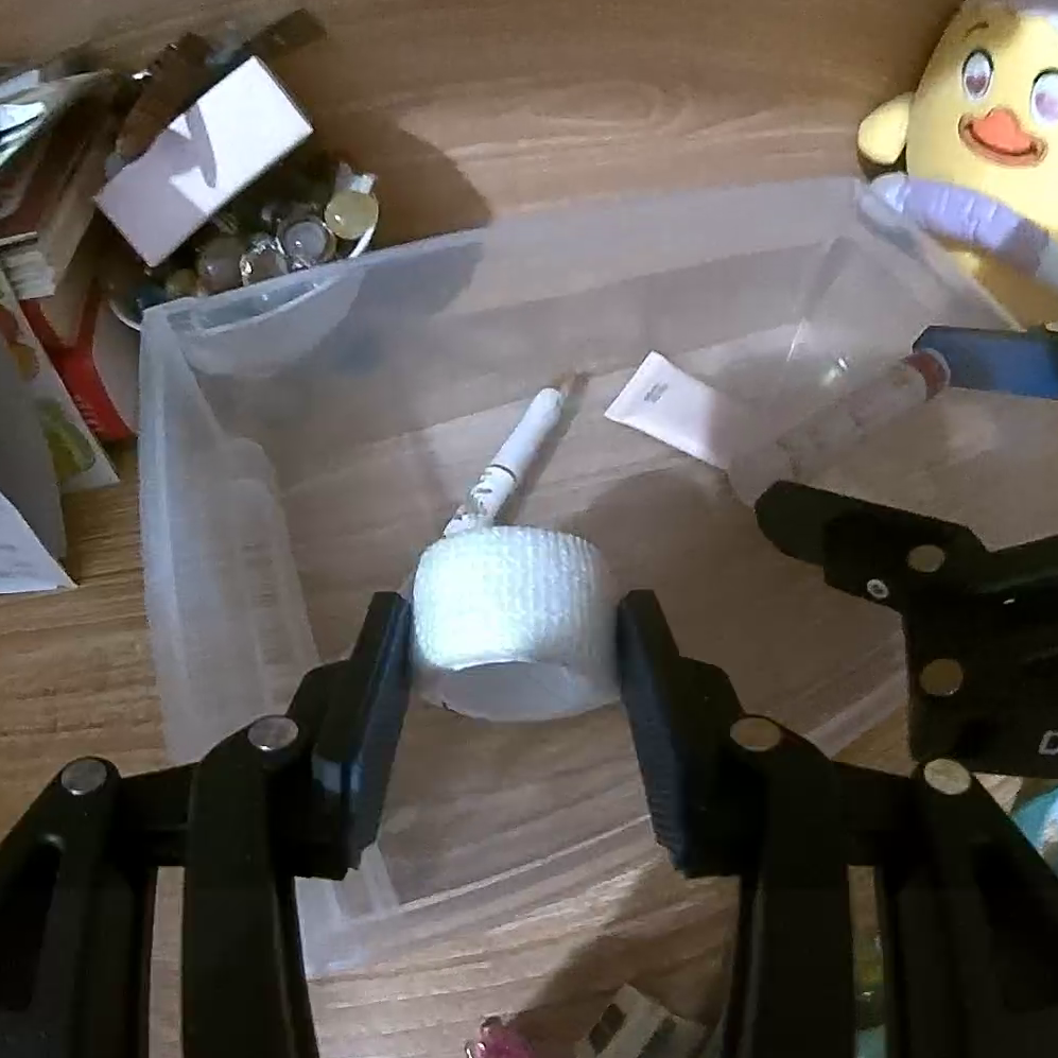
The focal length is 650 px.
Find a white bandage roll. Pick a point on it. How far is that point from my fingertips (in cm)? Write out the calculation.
Where the fingertips would meet: at (516, 618), depth ≈ 13.1 cm
White bandage roll: at (508, 605), depth ≈ 10.5 cm
Ahead = object depth - fingertip depth = 10.5 - 13.1 = -2.6 cm
Right of the fingertips ≈ -0.1 cm
Down from the fingertips ≈ -0.9 cm
Distance = √(ahead² + right² + down²) = √((-2.6)² + (-0.1)² + (-0.9)²) = 2.8 cm
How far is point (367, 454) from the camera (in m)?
0.223
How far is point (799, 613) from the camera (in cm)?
18.9
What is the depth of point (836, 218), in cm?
22.6
